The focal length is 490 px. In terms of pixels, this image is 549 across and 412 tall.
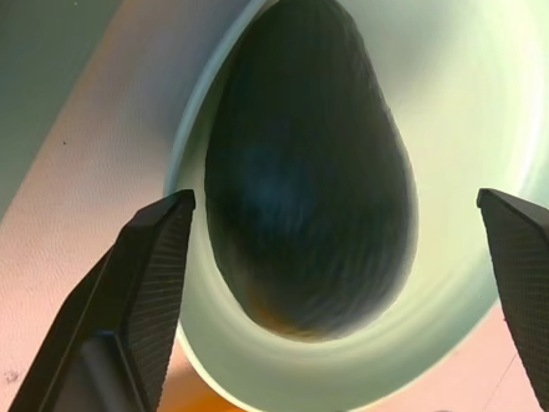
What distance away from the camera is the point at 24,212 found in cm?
13.2

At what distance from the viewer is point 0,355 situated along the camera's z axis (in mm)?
146

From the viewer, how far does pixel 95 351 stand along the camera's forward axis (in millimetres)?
81

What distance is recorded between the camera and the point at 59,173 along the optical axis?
0.132 metres

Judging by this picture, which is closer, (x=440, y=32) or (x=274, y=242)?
(x=274, y=242)

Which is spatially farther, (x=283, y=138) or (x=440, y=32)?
(x=440, y=32)

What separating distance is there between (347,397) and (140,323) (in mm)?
146

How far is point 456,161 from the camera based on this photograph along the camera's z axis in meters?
0.212

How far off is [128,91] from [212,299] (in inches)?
3.04

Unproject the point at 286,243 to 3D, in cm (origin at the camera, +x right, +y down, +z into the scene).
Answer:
(0.3, 1.0, 12.8)

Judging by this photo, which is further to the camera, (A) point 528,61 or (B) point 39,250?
(A) point 528,61

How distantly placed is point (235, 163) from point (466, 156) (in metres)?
0.130

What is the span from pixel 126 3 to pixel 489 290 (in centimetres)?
21.1

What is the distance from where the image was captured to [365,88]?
0.130 metres

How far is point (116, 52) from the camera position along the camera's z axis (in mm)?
127

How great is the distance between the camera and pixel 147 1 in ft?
0.411

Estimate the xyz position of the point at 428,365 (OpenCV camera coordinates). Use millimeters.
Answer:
(74, 76, 236)
